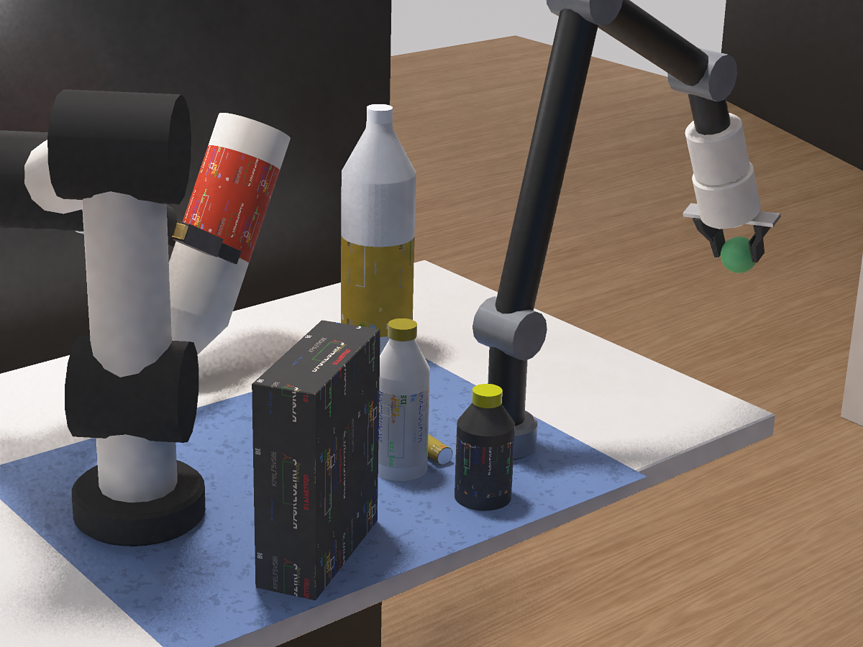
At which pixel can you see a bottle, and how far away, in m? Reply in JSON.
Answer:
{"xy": [226, 216], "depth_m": 1.851}

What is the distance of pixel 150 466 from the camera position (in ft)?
5.107

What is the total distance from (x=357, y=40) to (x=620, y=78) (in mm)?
5101

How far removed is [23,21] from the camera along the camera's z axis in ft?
6.238

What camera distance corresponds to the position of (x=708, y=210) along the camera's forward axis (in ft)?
6.335

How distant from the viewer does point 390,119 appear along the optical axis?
1.878 meters

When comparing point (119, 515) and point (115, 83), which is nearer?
point (119, 515)

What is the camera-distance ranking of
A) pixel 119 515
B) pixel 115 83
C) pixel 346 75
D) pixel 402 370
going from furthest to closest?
pixel 346 75
pixel 115 83
pixel 402 370
pixel 119 515

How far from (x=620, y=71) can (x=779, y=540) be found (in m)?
4.176

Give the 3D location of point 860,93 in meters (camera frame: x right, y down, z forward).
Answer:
(1.577, -0.847, 5.956)

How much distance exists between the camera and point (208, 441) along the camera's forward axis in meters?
1.767

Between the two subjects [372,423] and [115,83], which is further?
[115,83]

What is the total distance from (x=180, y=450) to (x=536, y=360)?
0.479 meters

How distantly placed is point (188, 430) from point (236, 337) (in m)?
0.476

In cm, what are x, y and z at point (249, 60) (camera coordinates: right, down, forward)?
(-23.8, -34.5, 212.7)

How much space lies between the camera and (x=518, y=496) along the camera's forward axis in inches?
65.72

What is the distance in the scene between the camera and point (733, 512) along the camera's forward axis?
11.721ft

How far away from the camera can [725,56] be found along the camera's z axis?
1.826 m
